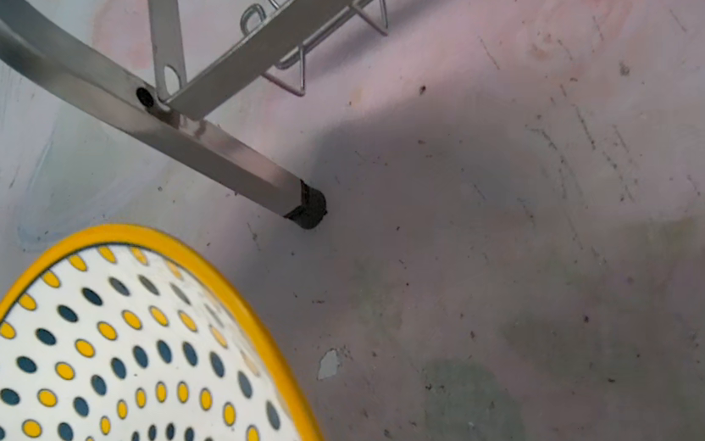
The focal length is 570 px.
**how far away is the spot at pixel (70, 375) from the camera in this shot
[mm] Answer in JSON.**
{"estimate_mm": 179}

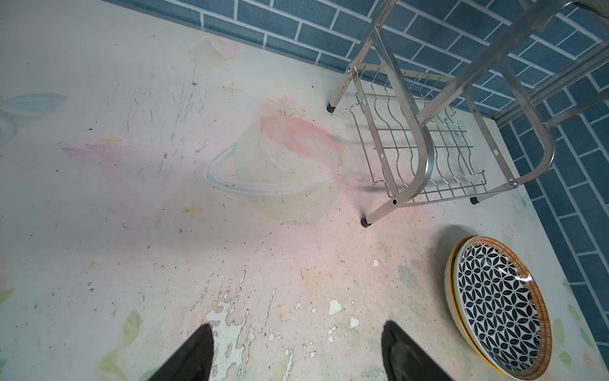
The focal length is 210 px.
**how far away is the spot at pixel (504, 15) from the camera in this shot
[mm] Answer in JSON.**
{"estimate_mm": 434}

